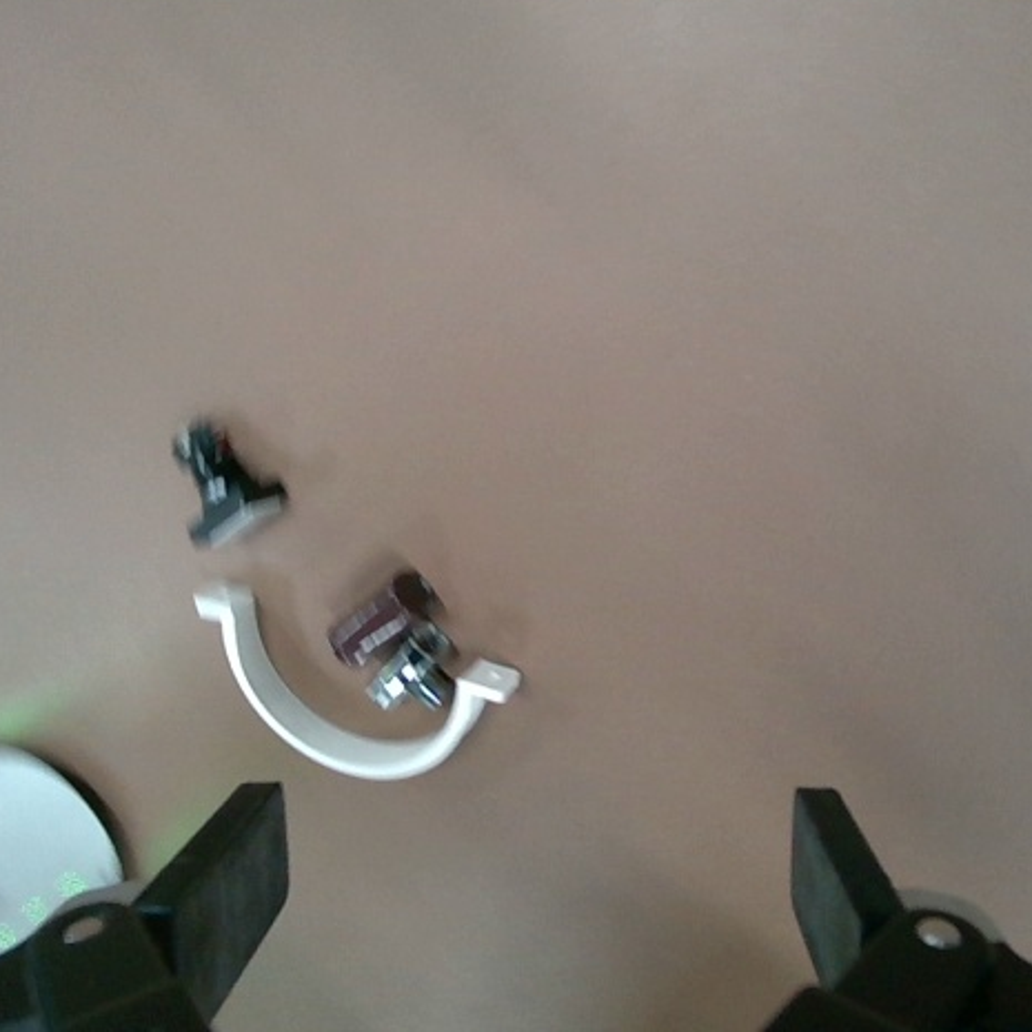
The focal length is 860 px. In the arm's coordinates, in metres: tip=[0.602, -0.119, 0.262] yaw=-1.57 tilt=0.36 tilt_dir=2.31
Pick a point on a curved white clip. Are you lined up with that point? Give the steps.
Curved white clip: pixel (376, 760)
Spot straight below the gripper: (721, 462)
Error right in the picture ≈ -0.200 m
Error up in the picture ≈ -0.195 m
Picture right, in the arm's axes = (cos(yaw), sin(yaw)) = (cos(-1.57), sin(-1.57)) = (0.001, -1.000)
Picture up, in the arm's axes = (-sin(yaw), cos(yaw)) = (1.000, 0.001)
Move = error right × picture right + error up × picture up = -0.200 × (0.001, -1.000) + (-0.195) × (1.000, 0.001) = (-0.195, 0.200) m
Target = tip + move = (0.602, -0.119) + (-0.195, 0.200) = (0.407, 0.081) m
Length of the move = √((-0.195)² + 0.200²) = 0.279 m
Lined up (within 0.02 m)? 0.279 ≥ 0.02, so no
